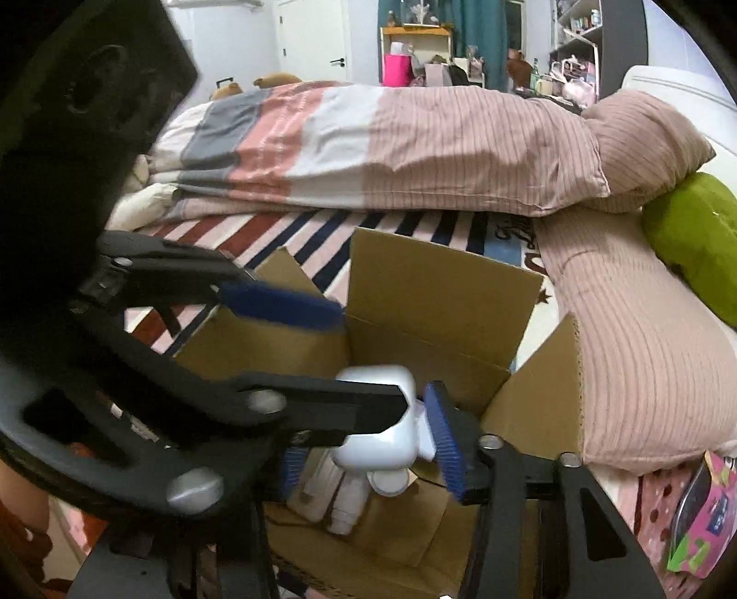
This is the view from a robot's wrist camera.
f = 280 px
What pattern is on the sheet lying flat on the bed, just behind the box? It has bold diagonal stripes in dark blue, red and pale colours.
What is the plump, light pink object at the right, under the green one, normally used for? Resting your head on
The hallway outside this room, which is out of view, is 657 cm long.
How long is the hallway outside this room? The hallway is 657 cm long.
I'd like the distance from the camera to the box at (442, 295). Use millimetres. 179 mm.
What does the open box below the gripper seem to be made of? It seems to be made of brown cardboard.
